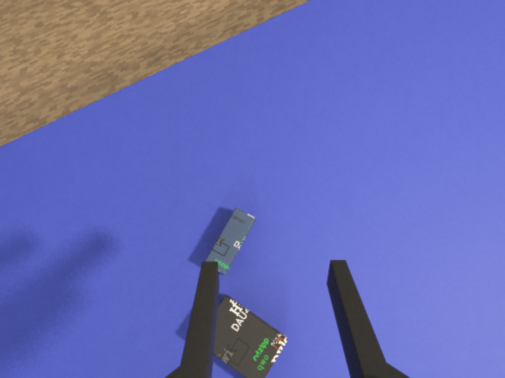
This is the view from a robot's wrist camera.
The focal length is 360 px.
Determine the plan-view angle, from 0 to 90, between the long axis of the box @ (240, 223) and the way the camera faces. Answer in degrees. Approx. 31°
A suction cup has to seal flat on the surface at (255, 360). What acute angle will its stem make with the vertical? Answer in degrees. Approx. 0°
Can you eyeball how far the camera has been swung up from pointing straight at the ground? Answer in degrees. Approx. 16°
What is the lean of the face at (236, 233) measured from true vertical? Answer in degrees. Approx. 90°
